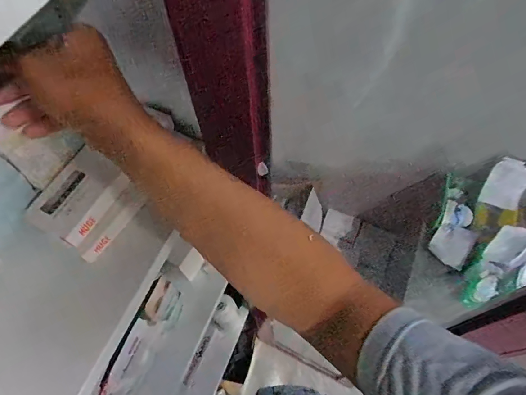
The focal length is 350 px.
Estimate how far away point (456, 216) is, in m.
1.022
